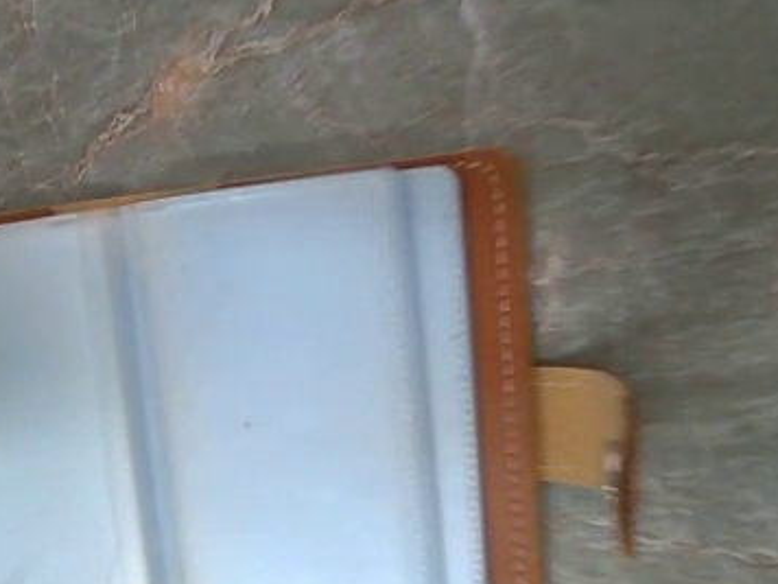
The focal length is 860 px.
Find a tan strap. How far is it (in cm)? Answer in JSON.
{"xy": [586, 434], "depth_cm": 15.8}
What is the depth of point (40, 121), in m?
0.194
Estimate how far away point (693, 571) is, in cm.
15.6
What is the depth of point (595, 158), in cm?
15.1
